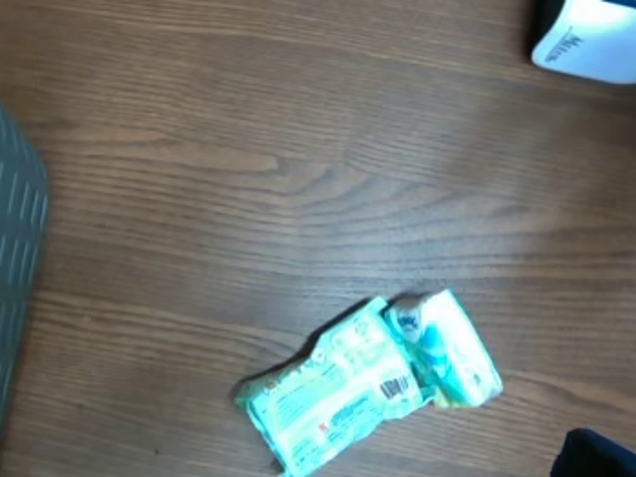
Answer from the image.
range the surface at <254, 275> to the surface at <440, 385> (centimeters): 14.4
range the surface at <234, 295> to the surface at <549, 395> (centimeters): 23.5
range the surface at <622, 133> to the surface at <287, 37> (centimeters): 26.0
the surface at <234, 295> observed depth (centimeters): 41.2
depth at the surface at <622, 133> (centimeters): 46.0
